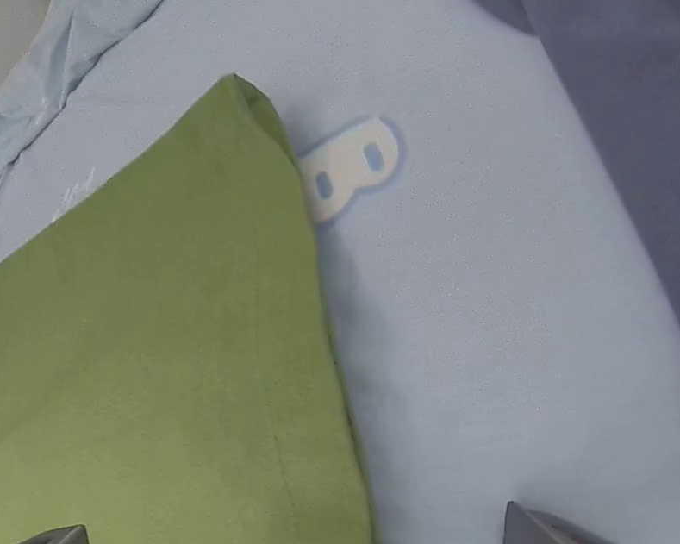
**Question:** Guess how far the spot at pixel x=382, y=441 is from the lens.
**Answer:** The depth is 10 centimetres.

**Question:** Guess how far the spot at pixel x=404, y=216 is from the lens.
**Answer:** The depth is 13 centimetres.

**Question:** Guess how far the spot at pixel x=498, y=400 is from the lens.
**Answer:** The depth is 9 centimetres.

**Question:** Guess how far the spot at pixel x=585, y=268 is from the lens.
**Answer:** The depth is 10 centimetres.

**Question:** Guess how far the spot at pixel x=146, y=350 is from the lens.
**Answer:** The depth is 15 centimetres.

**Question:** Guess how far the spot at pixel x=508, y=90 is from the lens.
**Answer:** The depth is 12 centimetres.

